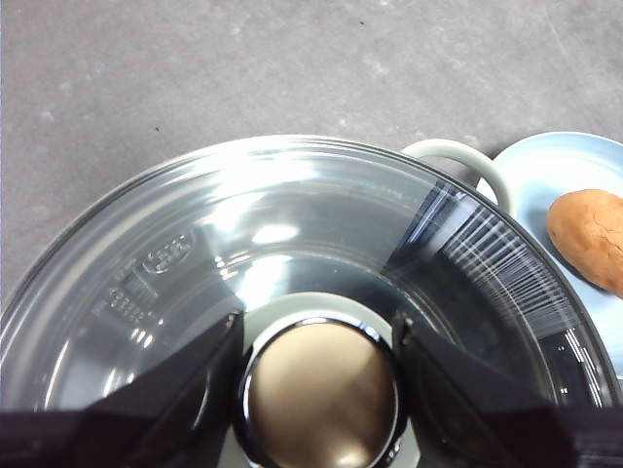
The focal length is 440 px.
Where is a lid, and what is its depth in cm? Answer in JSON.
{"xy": [240, 224], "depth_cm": 20.9}
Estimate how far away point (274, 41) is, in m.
0.42
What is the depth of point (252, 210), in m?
0.21
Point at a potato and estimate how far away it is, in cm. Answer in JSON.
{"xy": [585, 218], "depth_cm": 31.7}
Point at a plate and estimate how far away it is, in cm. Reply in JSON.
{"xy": [546, 166], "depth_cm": 38.3}
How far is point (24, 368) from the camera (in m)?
0.17
